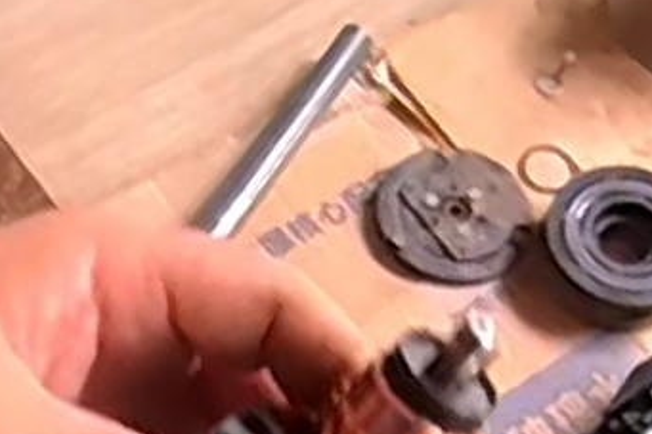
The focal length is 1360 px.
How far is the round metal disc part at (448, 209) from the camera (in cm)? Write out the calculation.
Opposite edges: (364, 216), (533, 217)
Real size ≈ 11.6 cm
Apparent size = √((533 - 364)² + (217 - 216)²) = 169 px
Depth = focal length · real size / apparent size = 1360 · 11.6 / 169 = 93.3 cm
